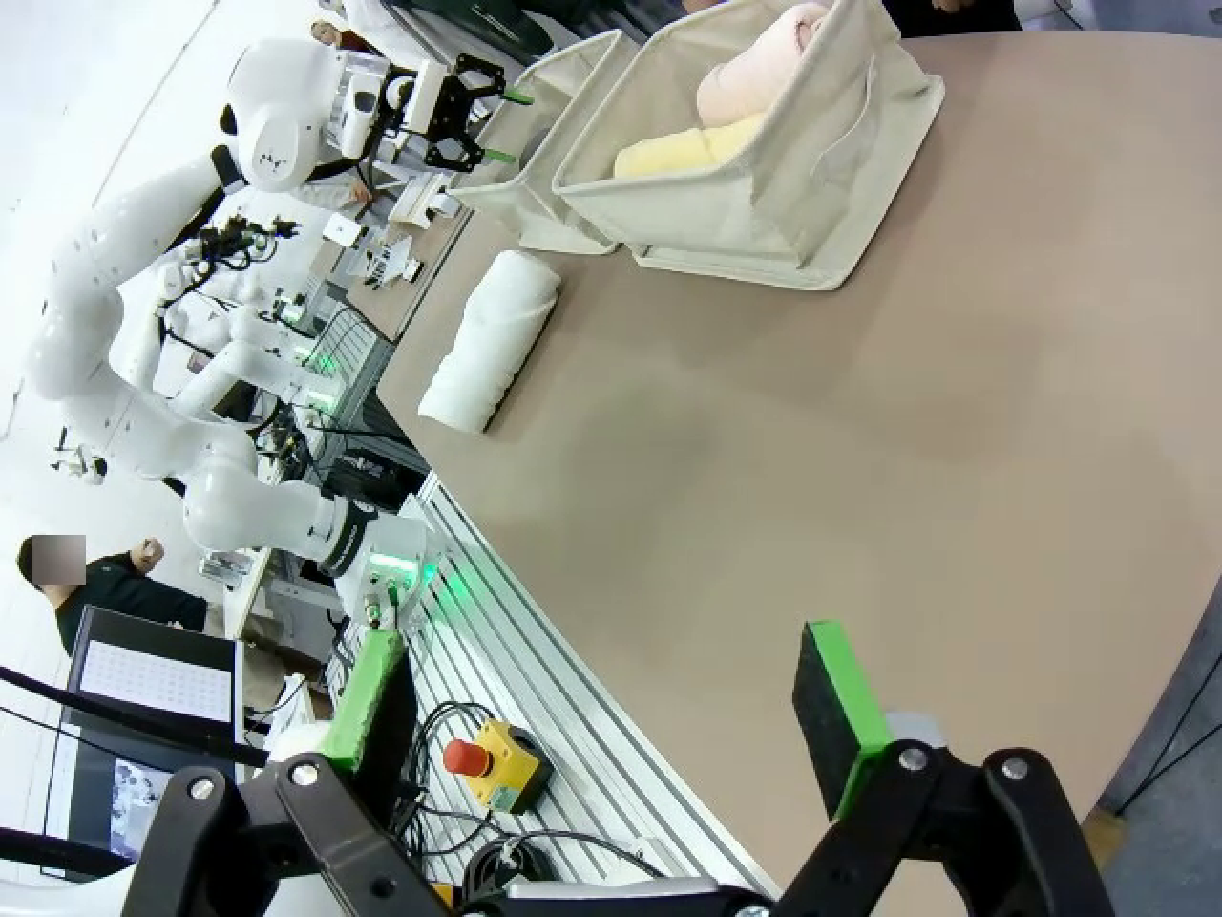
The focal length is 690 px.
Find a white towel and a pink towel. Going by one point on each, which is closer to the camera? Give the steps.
White towel: pixel (506, 310), depth ≈ 72.8 cm
Pink towel: pixel (739, 86), depth ≈ 49.3 cm
Depths: 49.3 < 72.8
Closer: pink towel
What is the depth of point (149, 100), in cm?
311.0
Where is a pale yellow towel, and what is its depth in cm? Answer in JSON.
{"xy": [694, 148], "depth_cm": 54.1}
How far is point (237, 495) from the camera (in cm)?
87.8
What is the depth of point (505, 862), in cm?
66.0
